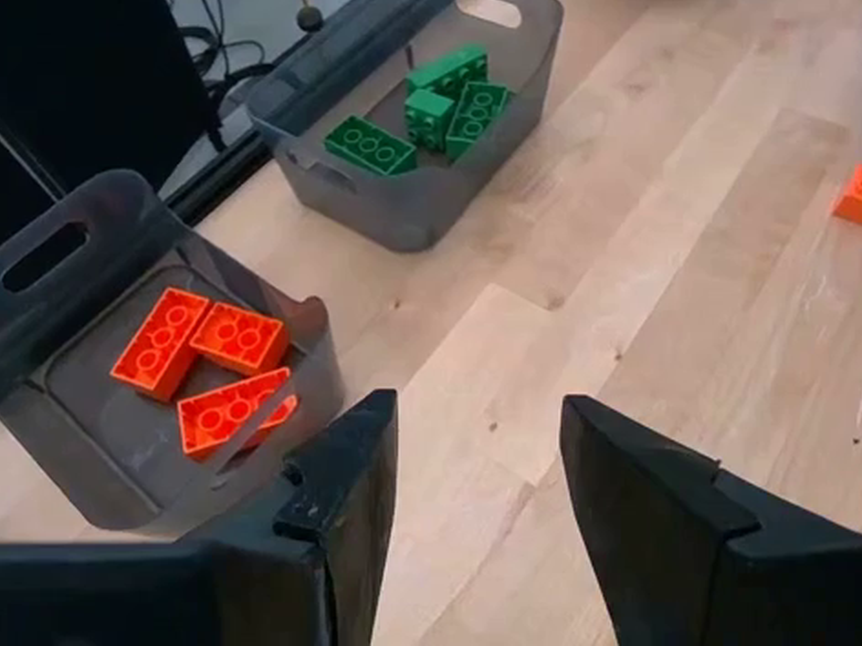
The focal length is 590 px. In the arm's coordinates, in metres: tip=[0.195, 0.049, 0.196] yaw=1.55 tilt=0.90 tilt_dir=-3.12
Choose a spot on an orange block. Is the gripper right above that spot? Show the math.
Orange block: pixel (154, 362)
Going straight down, the gripper lands at: (468, 586)
Gap right in the picture: about -0.180 m
Gap up in the picture: about 0.120 m
Picture right, in the arm's axes = (cos(yaw), sin(yaw)) = (cos(1.55), sin(1.55)) = (0.021, 1.000)
Picture up, in the arm's axes = (-sin(yaw), cos(yaw)) = (-1.000, 0.021)
Move = gap right * picture right + gap up * picture up = -0.180 * (0.021, 1.000) + 0.120 * (-1.000, 0.021) = (-0.124, -0.177) m
Goal = tip + move = (0.195, 0.049) + (-0.124, -0.177) = (0.071, -0.128) m
Distance to move = sqrt((-0.124)^2 + (-0.177)^2) = 0.216 m
Lined up (within 0.02 m)? 0.216 >= 0.02, so no
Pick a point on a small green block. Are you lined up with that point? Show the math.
Small green block: pixel (442, 77)
Going straight down, the gripper lands at: (468, 586)
Gap right in the picture: about -0.006 m
Gap up in the picture: about 0.337 m
Picture right, in the arm's axes = (cos(yaw), sin(yaw)) = (cos(1.55), sin(1.55)) = (0.021, 1.000)
Picture up, in the arm's axes = (-sin(yaw), cos(yaw)) = (-1.000, 0.021)
Move = gap right * picture right + gap up * picture up = -0.006 * (0.021, 1.000) + 0.337 * (-1.000, 0.021) = (-0.337, 0.001) m
Goal = tip + move = (0.195, 0.049) + (-0.337, 0.001) = (-0.142, 0.050) m
Distance to move = sqrt((-0.337)^2 + 0.001^2) = 0.337 m
Lined up (within 0.02 m)? 0.337 >= 0.02, so no
